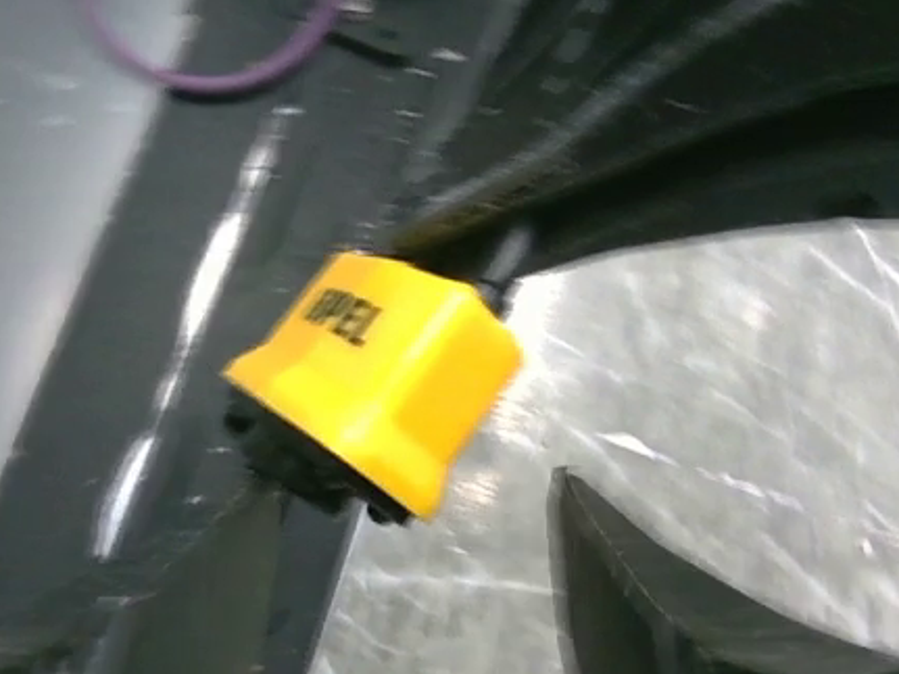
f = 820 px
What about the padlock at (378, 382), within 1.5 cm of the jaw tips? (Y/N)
N
